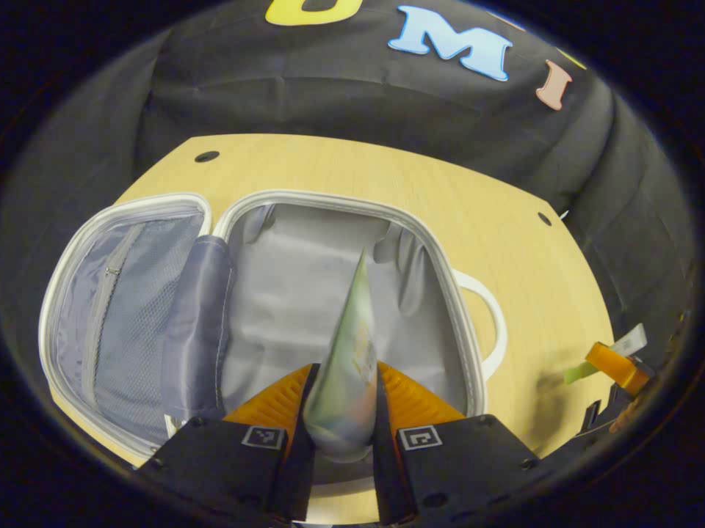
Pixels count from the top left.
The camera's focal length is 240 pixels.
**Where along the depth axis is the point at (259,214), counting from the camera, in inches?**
10 inches

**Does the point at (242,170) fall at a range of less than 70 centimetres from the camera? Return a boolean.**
True

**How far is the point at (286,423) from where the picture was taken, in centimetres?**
7 centimetres

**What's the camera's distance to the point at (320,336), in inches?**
9 inches

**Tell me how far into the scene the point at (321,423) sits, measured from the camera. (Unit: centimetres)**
7 centimetres

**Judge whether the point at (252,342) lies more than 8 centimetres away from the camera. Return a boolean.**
True

